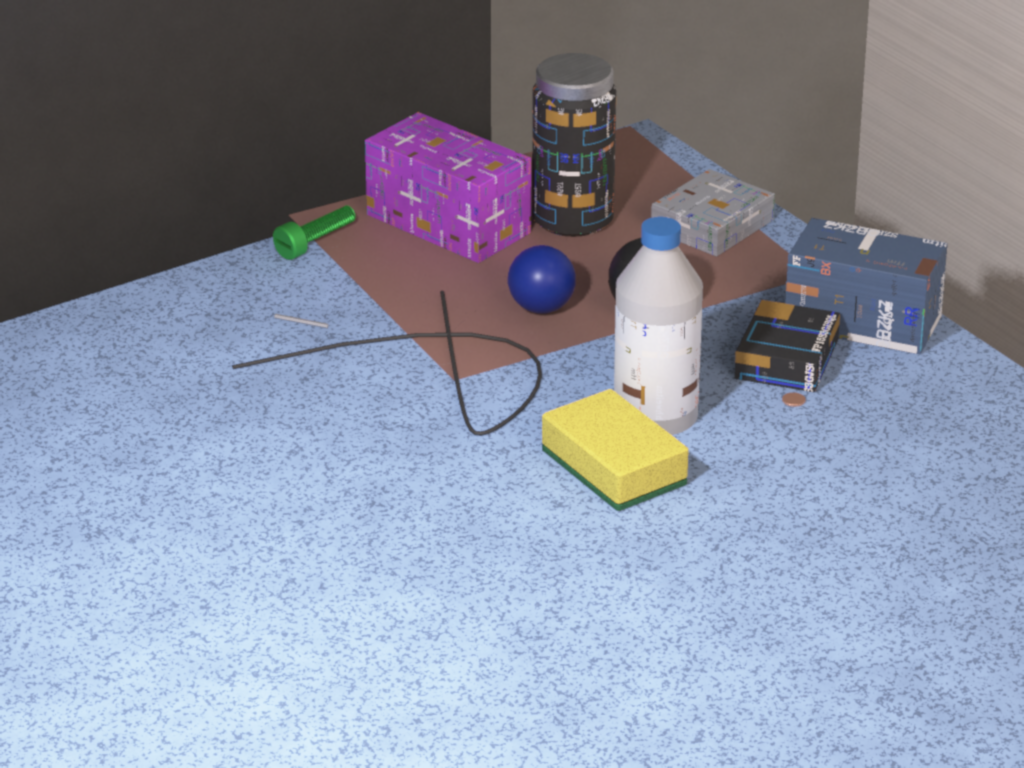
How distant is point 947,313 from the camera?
305.9 cm

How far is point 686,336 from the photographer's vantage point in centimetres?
241.1

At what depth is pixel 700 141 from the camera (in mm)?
4495

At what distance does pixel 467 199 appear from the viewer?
2653 mm

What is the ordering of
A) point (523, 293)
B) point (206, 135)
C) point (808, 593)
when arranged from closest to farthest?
point (808, 593) < point (523, 293) < point (206, 135)

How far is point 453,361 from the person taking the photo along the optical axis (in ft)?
8.327

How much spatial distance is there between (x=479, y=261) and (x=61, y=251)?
48.4 cm

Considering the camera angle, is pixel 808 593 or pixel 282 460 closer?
pixel 808 593

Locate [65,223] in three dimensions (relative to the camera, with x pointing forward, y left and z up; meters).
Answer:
(2.941, 0.420, 0.151)

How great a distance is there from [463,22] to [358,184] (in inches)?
7.55

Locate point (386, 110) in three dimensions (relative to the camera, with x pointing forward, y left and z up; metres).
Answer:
(3.098, 0.124, 0.271)

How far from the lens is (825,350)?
8.269 feet

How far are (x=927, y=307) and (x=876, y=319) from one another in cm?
4.3

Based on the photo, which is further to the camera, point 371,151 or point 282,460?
point 371,151

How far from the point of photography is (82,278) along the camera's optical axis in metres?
2.982

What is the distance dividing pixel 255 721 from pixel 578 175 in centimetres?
70.8

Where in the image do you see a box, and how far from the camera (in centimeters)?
(716, 211), 270.0 centimeters

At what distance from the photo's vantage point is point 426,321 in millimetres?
2598
